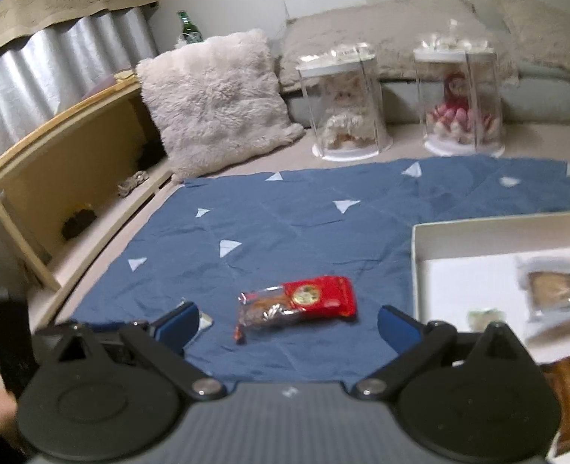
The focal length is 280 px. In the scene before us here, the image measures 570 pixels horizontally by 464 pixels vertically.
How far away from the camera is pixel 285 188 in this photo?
50.8cm

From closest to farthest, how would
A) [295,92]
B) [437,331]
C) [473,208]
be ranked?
[437,331]
[473,208]
[295,92]

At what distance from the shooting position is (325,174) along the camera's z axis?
51.1 centimetres

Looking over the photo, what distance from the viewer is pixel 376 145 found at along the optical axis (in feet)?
1.90

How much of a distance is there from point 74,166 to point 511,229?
100.4 centimetres

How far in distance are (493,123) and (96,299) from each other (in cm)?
82.2

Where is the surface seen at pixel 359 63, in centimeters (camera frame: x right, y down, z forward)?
(14.6, -33.7, 46.6)

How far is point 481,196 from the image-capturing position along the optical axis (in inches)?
12.93

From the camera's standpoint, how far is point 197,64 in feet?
1.88

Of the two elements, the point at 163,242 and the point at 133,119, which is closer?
the point at 163,242

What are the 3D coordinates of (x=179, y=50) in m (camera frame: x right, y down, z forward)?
(-0.277, -0.479, 0.579)

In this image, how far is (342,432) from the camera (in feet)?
0.14

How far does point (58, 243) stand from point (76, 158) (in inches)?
10.18

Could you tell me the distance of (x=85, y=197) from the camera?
69.3 centimetres

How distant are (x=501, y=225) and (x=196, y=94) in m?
0.66

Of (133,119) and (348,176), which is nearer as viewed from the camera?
(348,176)

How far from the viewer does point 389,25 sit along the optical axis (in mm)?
600

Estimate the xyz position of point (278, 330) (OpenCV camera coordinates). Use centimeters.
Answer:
(-0.7, 10.7, 29.2)

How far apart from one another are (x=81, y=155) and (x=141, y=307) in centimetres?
63.2

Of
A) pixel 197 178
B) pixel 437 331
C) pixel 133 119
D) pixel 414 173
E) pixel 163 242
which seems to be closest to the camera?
pixel 437 331

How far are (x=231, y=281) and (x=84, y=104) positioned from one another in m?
0.53

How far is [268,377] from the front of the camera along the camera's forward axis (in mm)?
244
